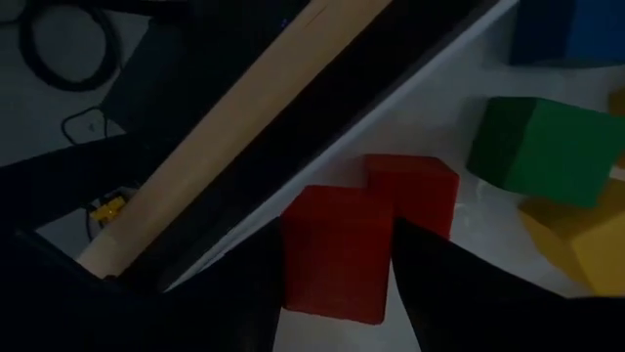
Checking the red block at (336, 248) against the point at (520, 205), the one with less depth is the red block at (336, 248).
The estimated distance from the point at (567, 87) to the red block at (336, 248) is 11.4 cm.
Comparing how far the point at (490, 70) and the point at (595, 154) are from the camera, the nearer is the point at (595, 154).
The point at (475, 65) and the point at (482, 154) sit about 3.6 cm from each other.
